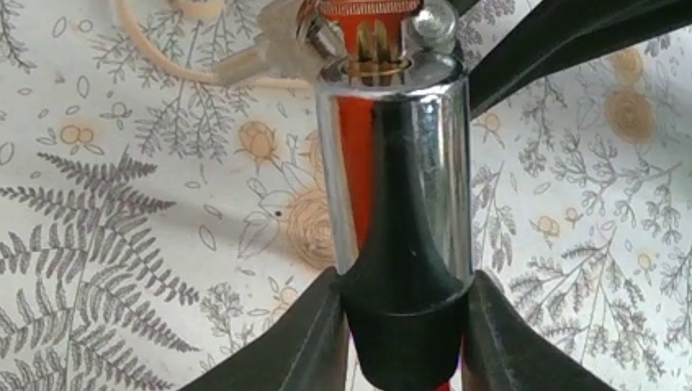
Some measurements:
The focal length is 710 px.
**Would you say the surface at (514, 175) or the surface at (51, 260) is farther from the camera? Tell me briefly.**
My answer is the surface at (514, 175).

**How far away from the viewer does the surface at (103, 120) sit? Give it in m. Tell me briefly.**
I'd say 0.334 m.

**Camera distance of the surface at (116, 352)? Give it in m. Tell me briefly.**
Depth: 0.304 m.

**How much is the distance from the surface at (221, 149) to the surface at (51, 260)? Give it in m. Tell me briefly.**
Close to 0.089 m.

